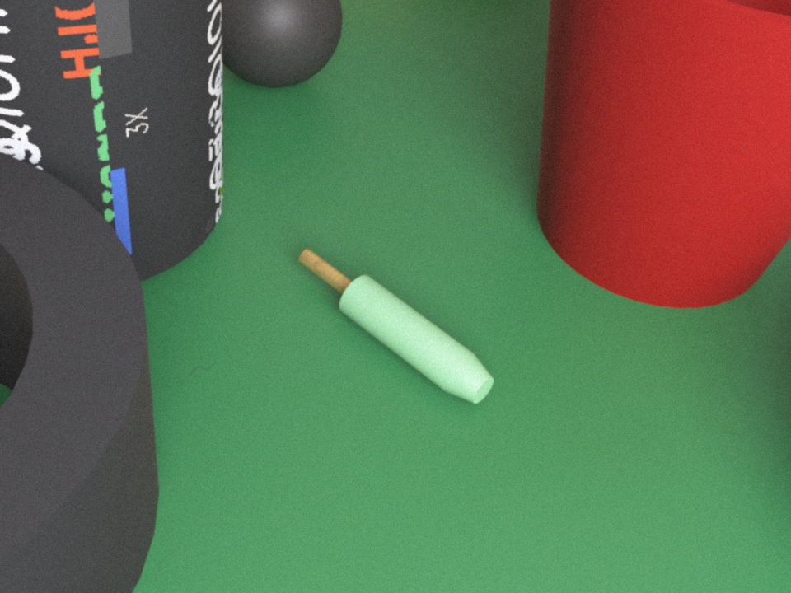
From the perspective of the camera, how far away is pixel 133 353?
0.584 ft

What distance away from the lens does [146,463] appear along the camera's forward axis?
19.1 cm

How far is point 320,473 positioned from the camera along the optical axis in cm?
22.4

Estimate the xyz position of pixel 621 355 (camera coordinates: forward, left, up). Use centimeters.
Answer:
(25.7, -5.5, -1.4)

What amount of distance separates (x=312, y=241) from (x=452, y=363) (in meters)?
0.058

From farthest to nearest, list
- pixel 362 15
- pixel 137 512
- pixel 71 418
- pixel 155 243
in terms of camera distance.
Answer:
pixel 362 15
pixel 155 243
pixel 137 512
pixel 71 418

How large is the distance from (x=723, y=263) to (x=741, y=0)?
7.5cm

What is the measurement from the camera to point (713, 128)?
0.222 metres

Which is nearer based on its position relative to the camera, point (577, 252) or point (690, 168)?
point (690, 168)

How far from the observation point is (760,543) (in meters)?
0.224

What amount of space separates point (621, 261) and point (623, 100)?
4.8cm

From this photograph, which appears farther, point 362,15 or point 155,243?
point 362,15

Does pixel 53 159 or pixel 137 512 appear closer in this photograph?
pixel 137 512

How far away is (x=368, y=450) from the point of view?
229mm

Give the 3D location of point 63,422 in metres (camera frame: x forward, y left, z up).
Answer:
(0.167, 0.052, -0.020)

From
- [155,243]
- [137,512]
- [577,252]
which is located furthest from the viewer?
[577,252]

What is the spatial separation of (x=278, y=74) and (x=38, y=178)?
4.30 inches

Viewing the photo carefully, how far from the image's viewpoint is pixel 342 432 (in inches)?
9.12

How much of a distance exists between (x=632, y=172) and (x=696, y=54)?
3.7 cm

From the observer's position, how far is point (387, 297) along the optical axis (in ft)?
0.811

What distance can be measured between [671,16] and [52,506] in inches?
5.66

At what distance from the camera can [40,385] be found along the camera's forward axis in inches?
6.75

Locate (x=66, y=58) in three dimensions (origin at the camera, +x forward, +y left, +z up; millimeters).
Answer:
(201, 62, 45)
